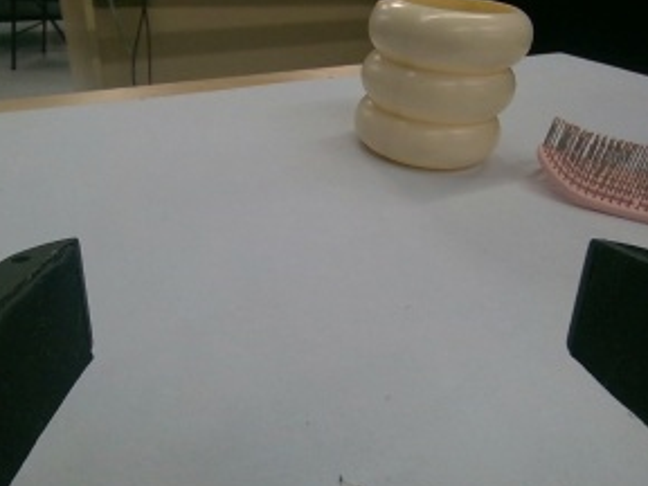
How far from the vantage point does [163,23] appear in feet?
4.746

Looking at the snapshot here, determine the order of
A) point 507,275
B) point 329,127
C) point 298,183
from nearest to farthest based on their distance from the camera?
point 507,275, point 298,183, point 329,127

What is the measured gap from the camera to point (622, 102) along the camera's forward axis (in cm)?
53.3

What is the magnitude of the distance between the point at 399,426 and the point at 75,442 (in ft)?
0.356

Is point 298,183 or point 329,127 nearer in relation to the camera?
point 298,183

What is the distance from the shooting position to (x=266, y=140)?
1.201 ft

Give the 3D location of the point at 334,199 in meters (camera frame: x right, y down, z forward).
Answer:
(0.005, -0.027, 0.302)

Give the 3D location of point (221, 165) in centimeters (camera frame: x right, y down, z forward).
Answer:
(-7.0, -5.2, 32.6)

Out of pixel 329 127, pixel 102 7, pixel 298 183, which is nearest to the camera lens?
pixel 298 183

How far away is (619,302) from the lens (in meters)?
0.089

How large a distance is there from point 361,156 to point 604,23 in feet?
3.547

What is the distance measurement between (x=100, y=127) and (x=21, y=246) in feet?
0.518

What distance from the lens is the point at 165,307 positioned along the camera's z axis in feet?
0.677

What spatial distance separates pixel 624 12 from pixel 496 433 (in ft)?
4.042

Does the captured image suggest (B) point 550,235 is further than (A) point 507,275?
Yes

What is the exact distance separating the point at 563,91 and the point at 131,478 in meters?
0.570

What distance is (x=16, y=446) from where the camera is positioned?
0.212ft

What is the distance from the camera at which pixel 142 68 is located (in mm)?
1478

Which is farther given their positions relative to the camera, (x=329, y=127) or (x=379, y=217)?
(x=329, y=127)

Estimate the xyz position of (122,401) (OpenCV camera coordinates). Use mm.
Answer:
(-71, 56, 164)

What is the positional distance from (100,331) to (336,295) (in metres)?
0.104

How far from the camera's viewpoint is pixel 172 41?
1.486 m

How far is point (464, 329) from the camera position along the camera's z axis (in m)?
0.218
